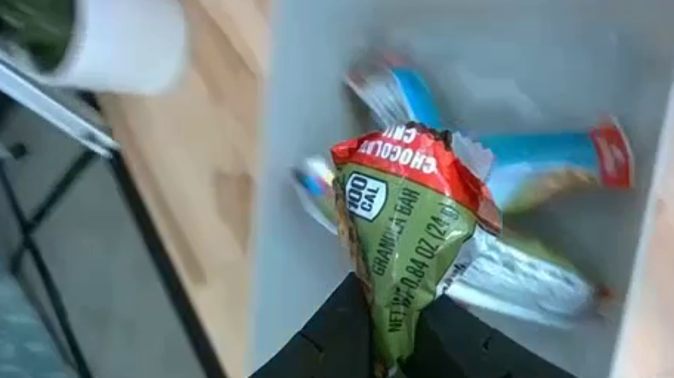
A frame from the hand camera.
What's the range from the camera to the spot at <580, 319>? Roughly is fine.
19 cm
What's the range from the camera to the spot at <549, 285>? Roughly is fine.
18 cm
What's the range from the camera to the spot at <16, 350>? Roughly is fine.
182 cm
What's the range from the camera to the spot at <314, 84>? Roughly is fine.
21 cm
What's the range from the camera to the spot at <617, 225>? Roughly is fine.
19 cm
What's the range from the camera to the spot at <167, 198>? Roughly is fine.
34 cm
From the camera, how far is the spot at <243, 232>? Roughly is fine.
31 cm
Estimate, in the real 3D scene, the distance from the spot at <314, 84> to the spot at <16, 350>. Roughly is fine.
212 cm
